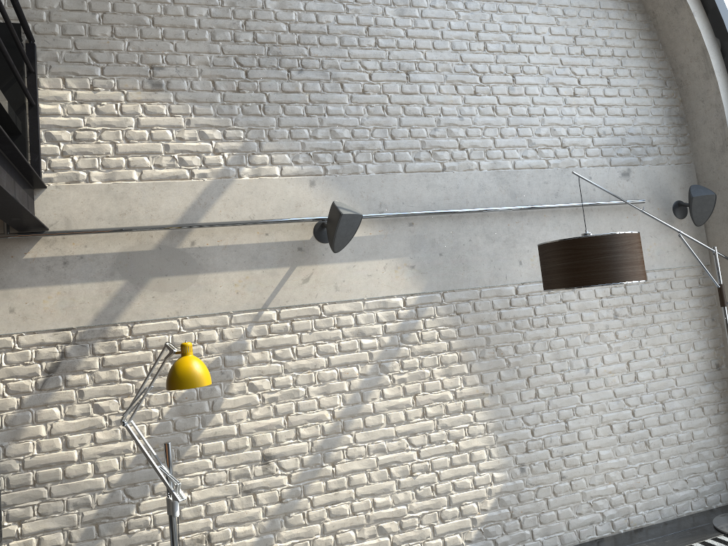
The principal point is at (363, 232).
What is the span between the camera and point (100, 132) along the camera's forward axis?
3.54 metres

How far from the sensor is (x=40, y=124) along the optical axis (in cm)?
343

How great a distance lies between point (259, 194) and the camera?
376 cm

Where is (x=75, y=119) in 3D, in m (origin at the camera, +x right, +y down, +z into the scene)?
(-1.60, -0.63, 3.50)

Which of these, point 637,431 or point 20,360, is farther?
point 637,431

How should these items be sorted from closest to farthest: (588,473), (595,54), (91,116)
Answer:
(91,116), (588,473), (595,54)

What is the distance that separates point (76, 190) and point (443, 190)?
2.22 metres

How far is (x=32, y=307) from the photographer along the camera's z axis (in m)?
3.30

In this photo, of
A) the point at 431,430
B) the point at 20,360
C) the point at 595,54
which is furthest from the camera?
the point at 595,54

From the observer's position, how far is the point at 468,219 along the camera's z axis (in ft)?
13.7

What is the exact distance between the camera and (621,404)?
14.3 ft

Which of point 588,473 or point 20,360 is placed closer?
point 20,360

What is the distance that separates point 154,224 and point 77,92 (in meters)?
0.85

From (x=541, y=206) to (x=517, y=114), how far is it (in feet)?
2.21

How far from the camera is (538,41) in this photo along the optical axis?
4.57 meters

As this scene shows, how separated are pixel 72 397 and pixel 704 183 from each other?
4568 millimetres

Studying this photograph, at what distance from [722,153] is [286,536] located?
13.1 ft

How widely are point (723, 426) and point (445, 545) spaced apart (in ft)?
7.67

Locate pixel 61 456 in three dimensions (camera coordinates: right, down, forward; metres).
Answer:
(-1.56, 1.16, 3.24)

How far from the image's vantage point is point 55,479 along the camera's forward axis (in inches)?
127

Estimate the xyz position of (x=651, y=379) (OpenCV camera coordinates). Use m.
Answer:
(2.05, 1.05, 4.48)

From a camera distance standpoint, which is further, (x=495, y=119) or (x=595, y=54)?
(x=595, y=54)

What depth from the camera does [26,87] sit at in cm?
317
